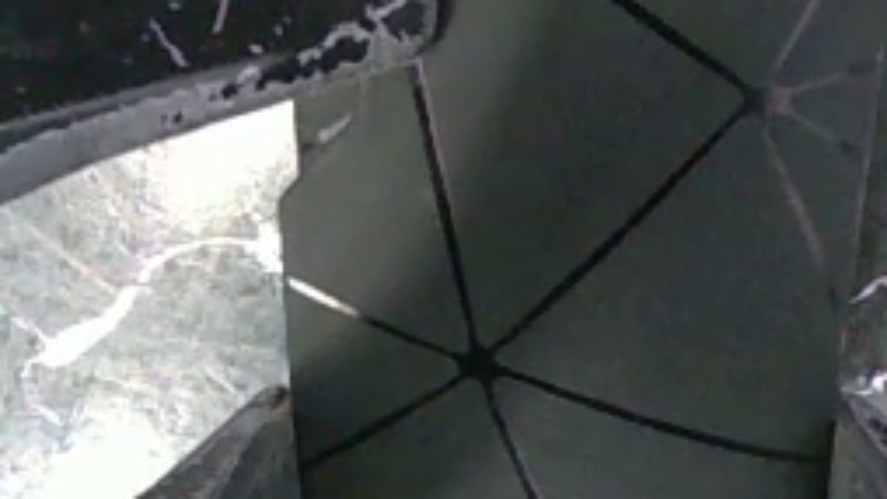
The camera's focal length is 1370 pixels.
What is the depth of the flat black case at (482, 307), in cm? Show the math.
Actual size ≈ 5.2 cm
Edges: (288, 307), (839, 307)
Size in pixels = 839 - 288 = 551 px
Distance = focal length · actual size / size in pixels = 1370 · 5.2 / 551 = 12.9 cm
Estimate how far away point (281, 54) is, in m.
0.104
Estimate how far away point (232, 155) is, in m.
0.163
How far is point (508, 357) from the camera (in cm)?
12.9
